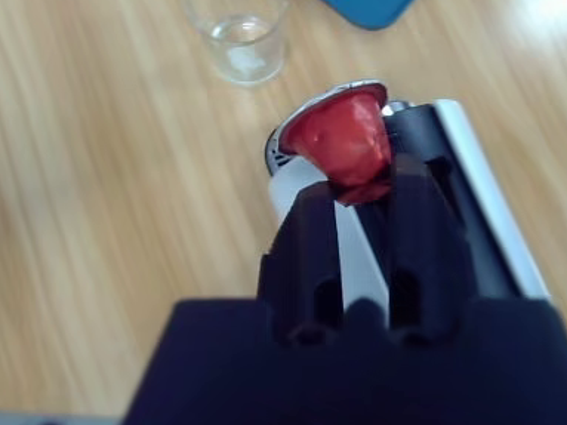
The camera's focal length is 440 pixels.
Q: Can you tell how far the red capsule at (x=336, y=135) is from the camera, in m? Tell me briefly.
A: 0.115 m, roughly.
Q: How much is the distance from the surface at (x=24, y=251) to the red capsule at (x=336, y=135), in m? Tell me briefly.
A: I get 0.343 m.
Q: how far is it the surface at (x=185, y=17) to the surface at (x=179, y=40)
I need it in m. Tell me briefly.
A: Close to 0.023 m.
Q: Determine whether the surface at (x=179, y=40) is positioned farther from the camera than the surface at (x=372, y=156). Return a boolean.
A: true
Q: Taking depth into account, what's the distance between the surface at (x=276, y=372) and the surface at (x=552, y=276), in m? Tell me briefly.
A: About 0.405 m.
